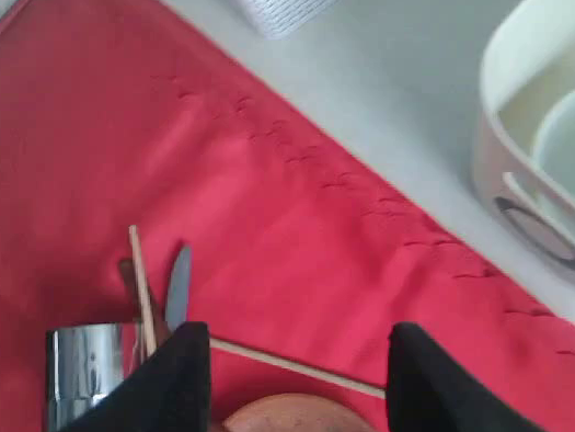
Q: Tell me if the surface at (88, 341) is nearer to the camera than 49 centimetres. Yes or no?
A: Yes
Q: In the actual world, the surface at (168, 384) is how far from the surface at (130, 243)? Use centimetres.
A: Approx. 35 centimetres
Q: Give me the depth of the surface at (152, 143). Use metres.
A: Approx. 0.44 metres
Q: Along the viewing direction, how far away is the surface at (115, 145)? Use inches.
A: Approx. 18 inches
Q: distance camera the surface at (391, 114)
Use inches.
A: Approx. 16 inches
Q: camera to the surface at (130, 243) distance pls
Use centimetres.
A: Approx. 43 centimetres
